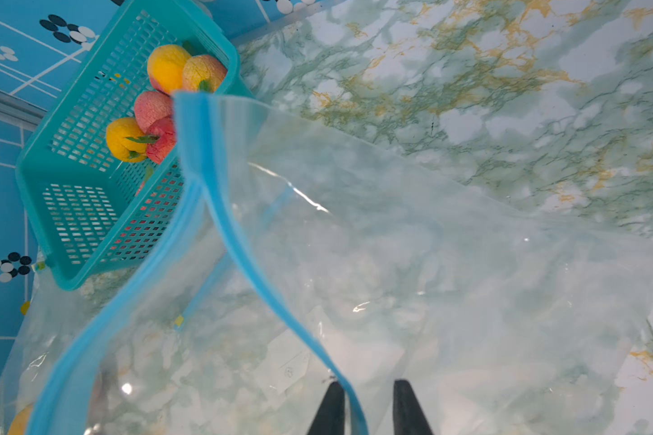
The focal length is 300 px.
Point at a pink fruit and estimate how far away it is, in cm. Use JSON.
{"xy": [151, 108], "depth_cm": 44.9}
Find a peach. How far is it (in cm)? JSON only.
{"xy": [167, 59], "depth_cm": 44.0}
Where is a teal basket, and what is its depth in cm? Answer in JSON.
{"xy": [100, 225], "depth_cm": 46.6}
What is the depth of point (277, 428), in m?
0.35
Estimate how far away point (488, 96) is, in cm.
34.5
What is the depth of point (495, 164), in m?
0.33
